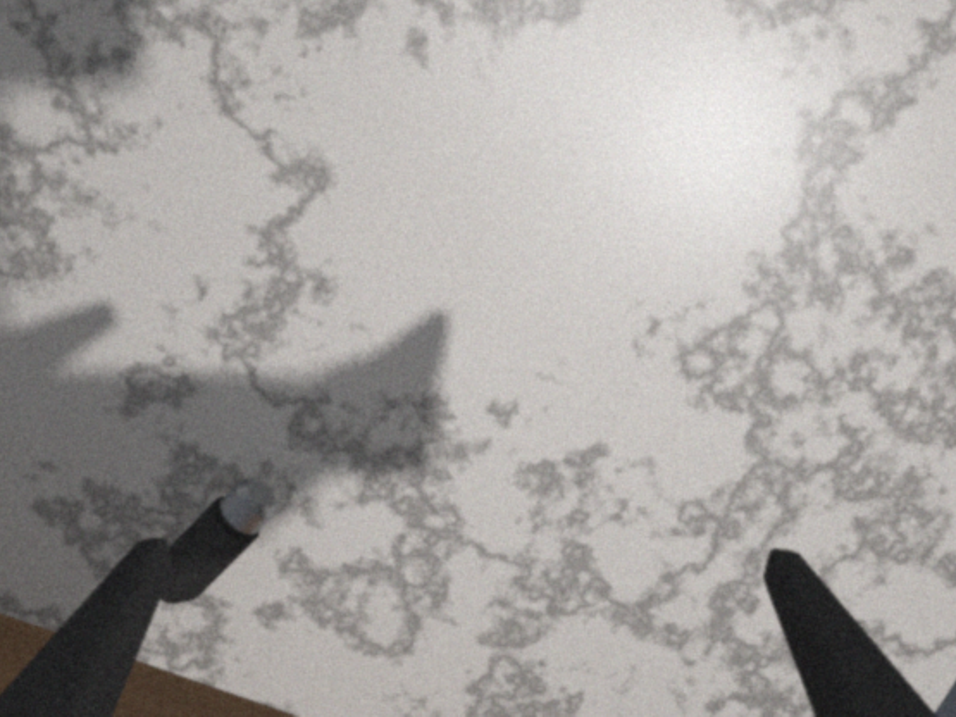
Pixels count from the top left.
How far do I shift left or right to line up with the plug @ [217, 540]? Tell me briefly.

Probably 8.9cm left.

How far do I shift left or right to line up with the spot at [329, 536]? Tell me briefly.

Probably 5.4cm left.

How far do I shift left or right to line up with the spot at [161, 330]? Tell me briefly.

Probably 11.0cm left.

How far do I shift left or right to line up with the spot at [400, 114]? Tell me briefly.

Probably 2.4cm left.

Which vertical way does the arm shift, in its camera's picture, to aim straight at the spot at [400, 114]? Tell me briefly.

It's up.

